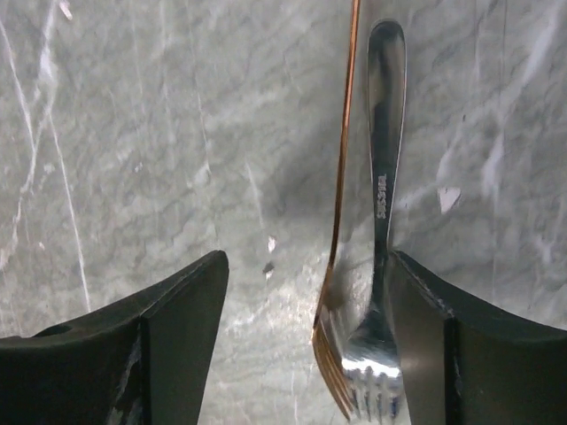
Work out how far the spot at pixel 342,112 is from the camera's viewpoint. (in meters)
0.143m.
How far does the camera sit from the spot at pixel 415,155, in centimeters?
13.5cm.
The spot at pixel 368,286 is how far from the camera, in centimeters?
15.8cm.
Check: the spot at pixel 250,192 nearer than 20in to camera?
Yep.
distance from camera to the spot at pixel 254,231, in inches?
7.0in.
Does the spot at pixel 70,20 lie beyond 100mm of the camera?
Yep.
